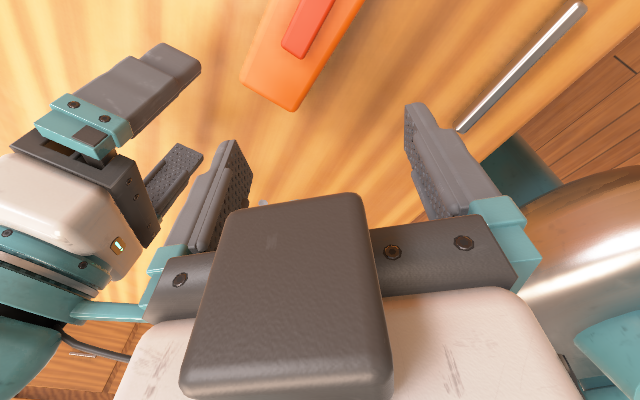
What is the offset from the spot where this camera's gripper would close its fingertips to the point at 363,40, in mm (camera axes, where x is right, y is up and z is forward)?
(36, 102, 68)

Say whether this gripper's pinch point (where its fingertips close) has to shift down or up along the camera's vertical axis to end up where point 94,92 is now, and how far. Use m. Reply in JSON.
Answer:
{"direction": "up", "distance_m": 0.023}

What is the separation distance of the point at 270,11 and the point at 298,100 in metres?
0.061

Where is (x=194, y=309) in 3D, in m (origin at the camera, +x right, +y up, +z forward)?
(-0.033, -0.029, 0.069)

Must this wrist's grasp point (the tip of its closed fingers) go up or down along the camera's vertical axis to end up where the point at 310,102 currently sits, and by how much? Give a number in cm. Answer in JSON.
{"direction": "up", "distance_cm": 6.5}

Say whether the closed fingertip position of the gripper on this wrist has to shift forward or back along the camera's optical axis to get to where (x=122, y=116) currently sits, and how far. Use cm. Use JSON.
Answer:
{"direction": "back", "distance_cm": 1.9}

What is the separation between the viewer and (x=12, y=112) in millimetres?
283

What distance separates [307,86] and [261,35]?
0.046 meters

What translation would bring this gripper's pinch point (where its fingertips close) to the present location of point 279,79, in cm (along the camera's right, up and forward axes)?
(-3.2, 5.8, 4.4)

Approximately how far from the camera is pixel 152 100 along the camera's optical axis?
5.85 inches

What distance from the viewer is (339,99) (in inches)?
10.25

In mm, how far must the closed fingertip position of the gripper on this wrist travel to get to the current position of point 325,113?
130

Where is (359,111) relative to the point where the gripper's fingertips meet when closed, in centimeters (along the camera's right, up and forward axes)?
(4.0, 5.7, 11.4)

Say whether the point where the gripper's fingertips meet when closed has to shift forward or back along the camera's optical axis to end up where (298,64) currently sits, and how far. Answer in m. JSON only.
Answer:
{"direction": "forward", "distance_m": 0.036}

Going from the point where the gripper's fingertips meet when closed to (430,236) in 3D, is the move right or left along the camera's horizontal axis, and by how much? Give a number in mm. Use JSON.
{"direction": "right", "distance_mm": 28}

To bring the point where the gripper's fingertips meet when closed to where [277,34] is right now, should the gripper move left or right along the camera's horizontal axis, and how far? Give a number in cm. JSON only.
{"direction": "left", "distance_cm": 3.0}

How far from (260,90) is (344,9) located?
3.21 inches

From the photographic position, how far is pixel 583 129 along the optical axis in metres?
1.131

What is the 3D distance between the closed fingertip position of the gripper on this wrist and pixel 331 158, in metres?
0.160

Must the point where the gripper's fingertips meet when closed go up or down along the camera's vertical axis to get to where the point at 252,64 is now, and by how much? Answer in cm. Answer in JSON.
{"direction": "up", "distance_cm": 6.6}
